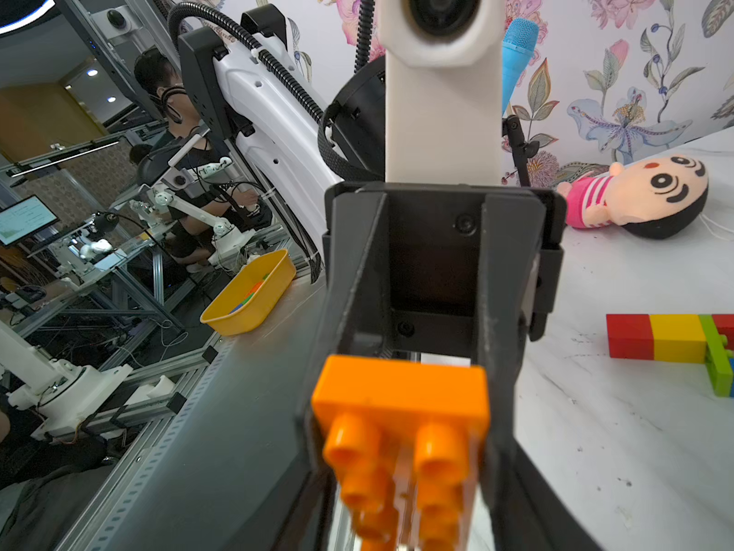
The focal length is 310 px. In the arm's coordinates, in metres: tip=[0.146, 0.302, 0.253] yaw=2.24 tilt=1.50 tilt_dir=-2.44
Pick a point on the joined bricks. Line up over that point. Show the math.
Joined bricks: at (713, 355)
Where the gripper would land: (412, 440)
Error right in the image ≈ 0.204 m
Error up in the image ≈ 0.138 m
Image right, in the arm's axes = (cos(yaw), sin(yaw)) = (cos(2.24), sin(2.24)) = (-0.620, 0.784)
Image up, in the arm's axes = (-sin(yaw), cos(yaw)) = (-0.784, -0.620)
Move = error right · image right + error up · image up = 0.204 · (-0.620, 0.784) + 0.138 · (-0.784, -0.620) = (-0.235, 0.074) m
Target = tip + move = (0.146, 0.302) + (-0.235, 0.074) = (-0.089, 0.376) m
Length of the move = √((-0.235)² + 0.074²) = 0.246 m
Already lined up (within 0.02 m)? 0.246 ≥ 0.02, so no
